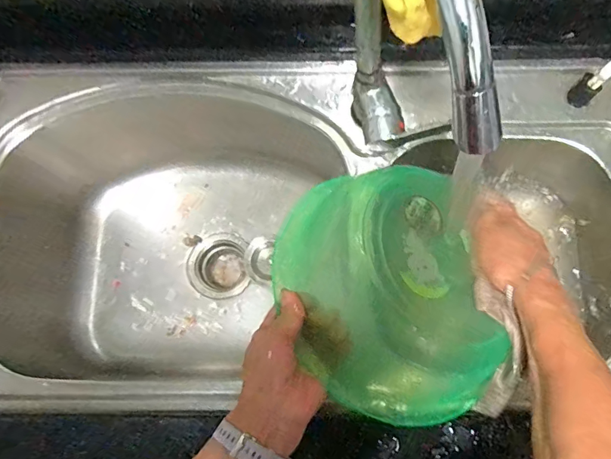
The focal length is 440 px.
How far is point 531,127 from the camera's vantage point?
0.54 meters

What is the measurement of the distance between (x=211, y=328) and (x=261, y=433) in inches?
15.87

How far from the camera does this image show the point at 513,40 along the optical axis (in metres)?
0.54

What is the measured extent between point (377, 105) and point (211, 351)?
1.539 feet

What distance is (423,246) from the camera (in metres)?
0.40

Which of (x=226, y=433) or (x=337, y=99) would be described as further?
(x=337, y=99)

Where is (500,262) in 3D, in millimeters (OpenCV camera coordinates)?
(185, 32, 390)

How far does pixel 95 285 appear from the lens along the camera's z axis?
0.75 metres

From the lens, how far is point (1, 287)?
69.3 cm

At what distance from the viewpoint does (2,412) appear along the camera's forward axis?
0.52 m

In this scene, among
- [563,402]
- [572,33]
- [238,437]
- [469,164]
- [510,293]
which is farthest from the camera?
[469,164]

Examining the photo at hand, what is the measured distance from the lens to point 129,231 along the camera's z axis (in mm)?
778

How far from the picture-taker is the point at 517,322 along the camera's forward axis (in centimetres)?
37.4

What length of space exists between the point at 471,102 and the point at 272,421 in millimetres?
280

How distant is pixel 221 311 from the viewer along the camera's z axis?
2.403ft

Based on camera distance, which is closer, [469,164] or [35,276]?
[469,164]

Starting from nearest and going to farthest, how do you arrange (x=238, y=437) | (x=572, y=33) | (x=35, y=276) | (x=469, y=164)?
(x=238, y=437) < (x=572, y=33) < (x=469, y=164) < (x=35, y=276)

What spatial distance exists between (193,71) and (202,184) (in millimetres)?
201

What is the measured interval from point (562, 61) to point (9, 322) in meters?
0.82

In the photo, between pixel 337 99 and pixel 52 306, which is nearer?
pixel 337 99

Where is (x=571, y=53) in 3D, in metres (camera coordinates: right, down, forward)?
(0.333, -0.217, 0.533)

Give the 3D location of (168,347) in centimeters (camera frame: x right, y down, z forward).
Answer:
(-21.3, 19.2, 72.1)

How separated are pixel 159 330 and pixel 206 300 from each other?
8.5cm
